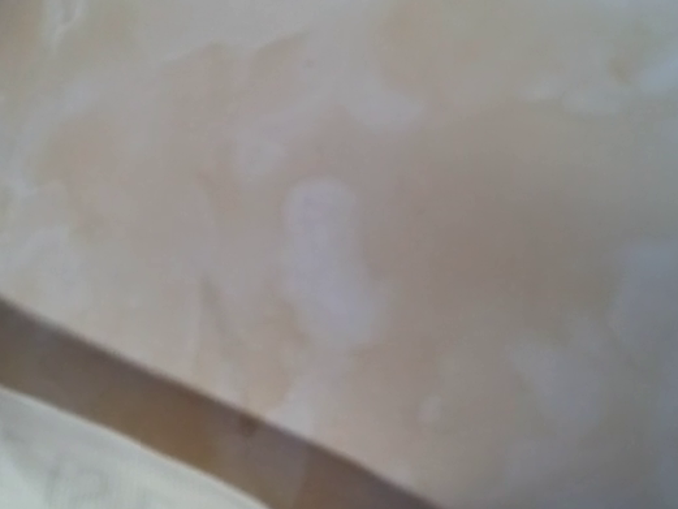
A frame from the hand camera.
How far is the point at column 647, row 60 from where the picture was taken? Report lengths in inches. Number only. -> 3.2
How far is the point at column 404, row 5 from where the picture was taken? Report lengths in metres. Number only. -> 0.095
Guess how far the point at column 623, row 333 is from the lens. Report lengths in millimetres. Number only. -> 82
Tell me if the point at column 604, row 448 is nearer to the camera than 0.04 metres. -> no
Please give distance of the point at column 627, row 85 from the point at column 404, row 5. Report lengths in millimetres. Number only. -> 34
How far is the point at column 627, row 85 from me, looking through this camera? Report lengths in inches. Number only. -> 3.2
